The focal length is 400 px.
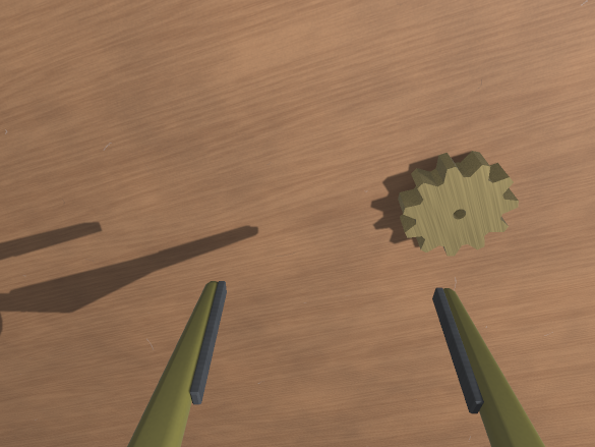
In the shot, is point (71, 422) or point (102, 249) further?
point (71, 422)

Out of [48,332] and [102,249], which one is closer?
[102,249]

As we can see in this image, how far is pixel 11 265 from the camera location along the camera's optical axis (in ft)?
0.722

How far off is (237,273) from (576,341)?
0.726 ft

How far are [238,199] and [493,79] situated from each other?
12.0 centimetres

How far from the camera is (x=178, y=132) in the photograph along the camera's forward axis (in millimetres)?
172

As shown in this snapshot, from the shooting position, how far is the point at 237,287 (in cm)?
22.9

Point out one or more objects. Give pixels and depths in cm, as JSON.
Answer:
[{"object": "gear", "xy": [457, 204], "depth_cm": 17.8}]

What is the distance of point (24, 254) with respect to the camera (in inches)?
8.46

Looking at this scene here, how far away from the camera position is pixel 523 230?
20.3 centimetres

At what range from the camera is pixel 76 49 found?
152 millimetres

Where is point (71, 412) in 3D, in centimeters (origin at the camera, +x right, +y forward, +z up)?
(-17.9, 31.6, -15.0)

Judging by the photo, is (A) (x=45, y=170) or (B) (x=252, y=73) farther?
(A) (x=45, y=170)

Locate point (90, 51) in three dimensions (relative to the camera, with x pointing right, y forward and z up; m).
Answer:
(-0.079, 0.153, 0.065)

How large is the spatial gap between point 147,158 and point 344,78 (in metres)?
0.092

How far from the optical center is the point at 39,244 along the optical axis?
21.1 cm

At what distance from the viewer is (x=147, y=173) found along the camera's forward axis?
18.4 centimetres

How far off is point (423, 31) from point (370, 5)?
0.86 inches
